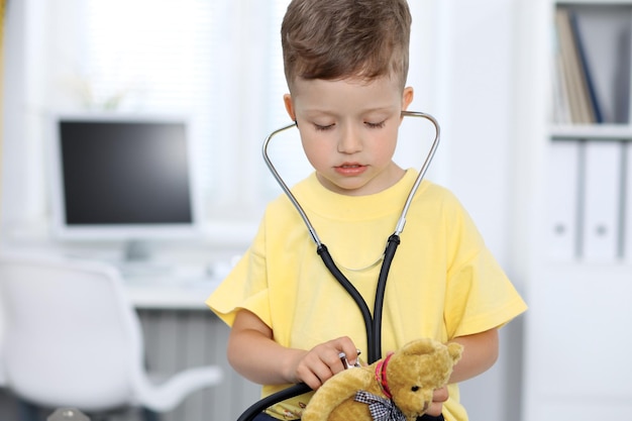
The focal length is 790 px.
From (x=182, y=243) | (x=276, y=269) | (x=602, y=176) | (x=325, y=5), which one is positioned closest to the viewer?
(x=325, y=5)

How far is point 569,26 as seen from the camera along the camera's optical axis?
235cm

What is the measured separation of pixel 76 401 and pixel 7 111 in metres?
1.40

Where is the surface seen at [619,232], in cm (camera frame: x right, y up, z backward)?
(91, -7, -236)

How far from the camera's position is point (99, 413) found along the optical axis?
7.15 ft

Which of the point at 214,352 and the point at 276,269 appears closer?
the point at 276,269

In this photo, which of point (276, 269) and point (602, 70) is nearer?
point (276, 269)

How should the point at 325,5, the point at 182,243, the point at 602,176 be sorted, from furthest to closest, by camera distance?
the point at 182,243 → the point at 602,176 → the point at 325,5

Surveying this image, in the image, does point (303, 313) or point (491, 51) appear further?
point (491, 51)

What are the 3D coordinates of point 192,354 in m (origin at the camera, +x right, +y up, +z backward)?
(-0.47, -0.55, -3.00)

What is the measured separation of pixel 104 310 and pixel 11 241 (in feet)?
3.85

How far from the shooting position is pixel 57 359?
6.99 feet

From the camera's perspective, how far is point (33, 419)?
2.53 m

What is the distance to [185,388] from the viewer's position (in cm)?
231

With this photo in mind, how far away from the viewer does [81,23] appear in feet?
10.5

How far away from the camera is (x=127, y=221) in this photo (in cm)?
274

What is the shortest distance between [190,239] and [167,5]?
3.35 ft

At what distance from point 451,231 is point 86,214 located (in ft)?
6.66

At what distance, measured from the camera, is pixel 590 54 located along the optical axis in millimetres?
2506

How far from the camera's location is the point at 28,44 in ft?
10.1

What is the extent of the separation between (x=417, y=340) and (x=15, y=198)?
2684 mm

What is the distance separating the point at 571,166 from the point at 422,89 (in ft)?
2.13

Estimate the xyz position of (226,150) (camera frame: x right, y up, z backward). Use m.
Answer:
(-0.36, 0.24, -3.22)
